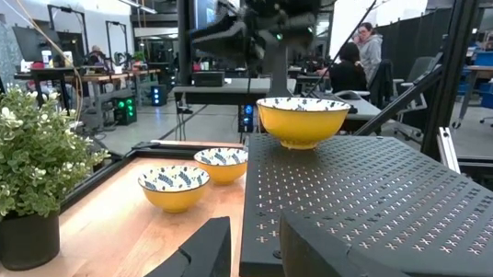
Estimate how far the potted plant at <10, 160> sits to the left or right of the gripper tips. Measure in millimetres. No need to be exact.
221 mm to the left.

Moving forward 200 mm along where it's aimed, does the hand stay short of the black perforated rack at <410, 213>? Answer yes or no.
No.

Tell me the sideways offset of the black perforated rack at <410, 213> relative to the end effector. Measure in millimetres. No need to be exact.
138 mm to the right.

Given the gripper's current pointing direction, how far ahead of the fingertips is the potted plant at <10, 160>? Measure in millimetres. No need to be exact.
About 177 mm.

